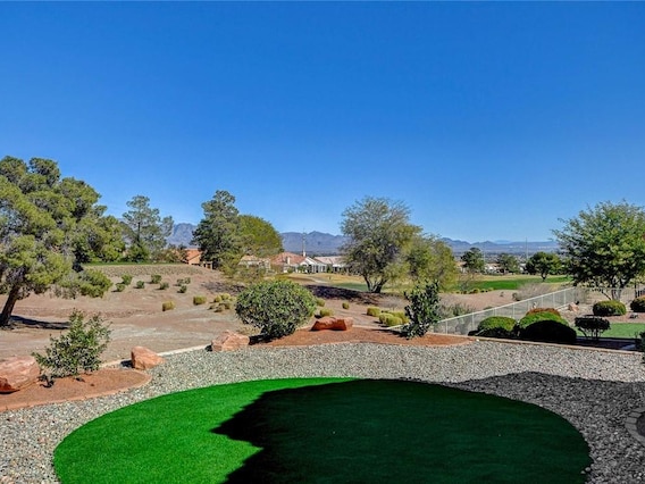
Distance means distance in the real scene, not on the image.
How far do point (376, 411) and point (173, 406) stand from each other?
354cm

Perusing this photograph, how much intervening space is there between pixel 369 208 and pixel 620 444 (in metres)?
34.5

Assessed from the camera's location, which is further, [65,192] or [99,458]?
[65,192]

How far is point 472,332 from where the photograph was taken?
60.0ft

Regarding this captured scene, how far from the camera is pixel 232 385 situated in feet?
35.0

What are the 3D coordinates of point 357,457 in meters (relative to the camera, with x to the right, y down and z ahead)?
(0.43, 2.66, 6.39)

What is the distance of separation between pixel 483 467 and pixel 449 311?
54.8ft

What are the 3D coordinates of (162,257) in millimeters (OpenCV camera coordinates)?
(-21184, 2046, 67811)

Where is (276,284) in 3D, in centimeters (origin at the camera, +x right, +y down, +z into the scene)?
(-146, 135, 1632)

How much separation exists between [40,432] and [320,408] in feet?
14.2

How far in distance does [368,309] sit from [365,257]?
30.5 ft

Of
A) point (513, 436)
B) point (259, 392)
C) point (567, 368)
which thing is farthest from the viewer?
point (567, 368)

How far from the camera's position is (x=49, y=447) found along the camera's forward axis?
6.91 m

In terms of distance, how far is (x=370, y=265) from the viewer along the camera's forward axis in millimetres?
40010

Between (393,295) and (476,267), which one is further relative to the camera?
(476,267)

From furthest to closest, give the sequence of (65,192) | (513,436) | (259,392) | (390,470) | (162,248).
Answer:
(162,248) → (65,192) → (259,392) → (513,436) → (390,470)

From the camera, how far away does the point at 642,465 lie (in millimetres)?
6007

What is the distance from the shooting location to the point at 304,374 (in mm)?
11883

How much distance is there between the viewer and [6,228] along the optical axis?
20655 mm

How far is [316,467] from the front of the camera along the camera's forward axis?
6051mm

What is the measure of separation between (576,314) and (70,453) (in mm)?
25539

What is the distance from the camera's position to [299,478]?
5.72 meters

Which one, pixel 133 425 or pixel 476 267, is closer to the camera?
pixel 133 425
